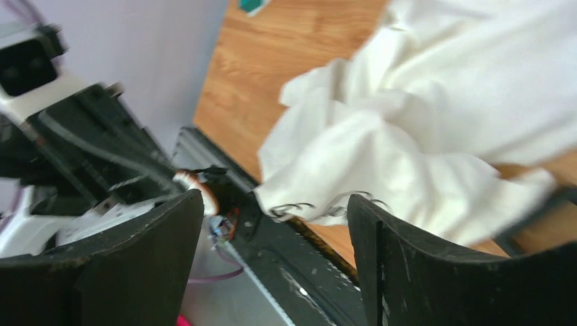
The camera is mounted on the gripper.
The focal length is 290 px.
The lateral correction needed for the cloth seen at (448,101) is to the right.
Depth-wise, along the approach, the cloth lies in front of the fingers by 6.5 in.
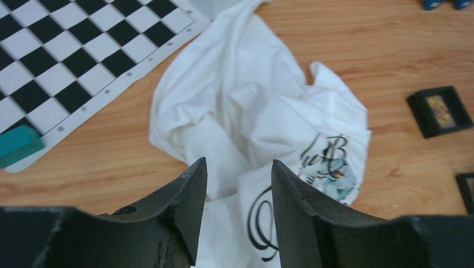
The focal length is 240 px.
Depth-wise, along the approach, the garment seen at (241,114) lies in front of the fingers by 4.2 in.
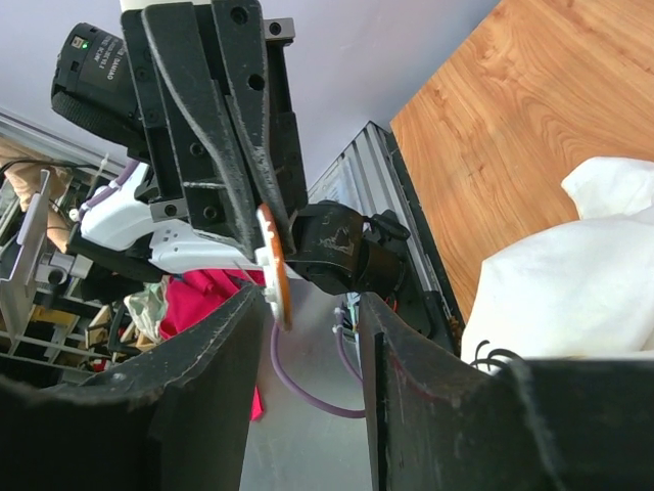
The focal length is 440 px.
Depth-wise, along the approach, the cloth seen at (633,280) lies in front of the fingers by 2.5 in.
